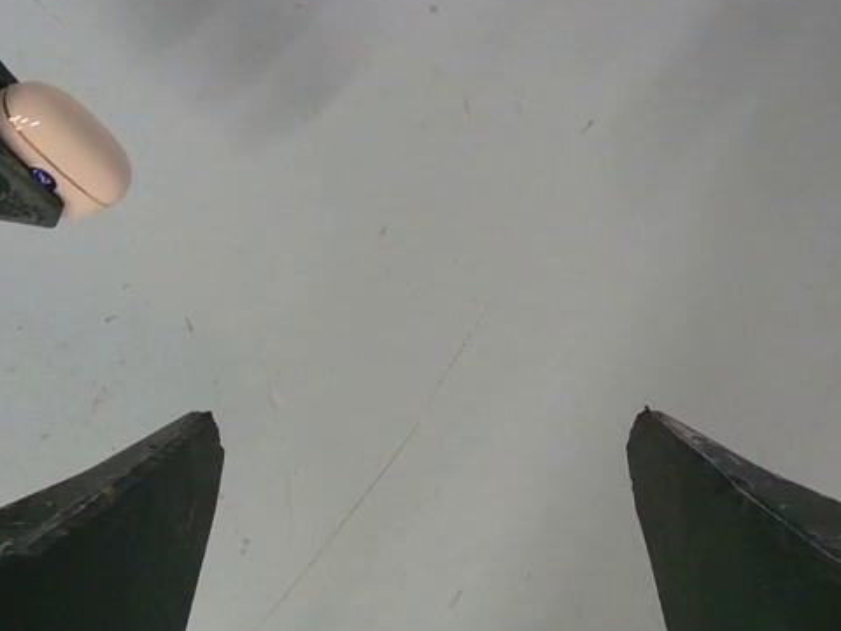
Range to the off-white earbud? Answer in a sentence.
The depth at the off-white earbud is 9.9 inches.
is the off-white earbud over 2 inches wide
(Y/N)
N
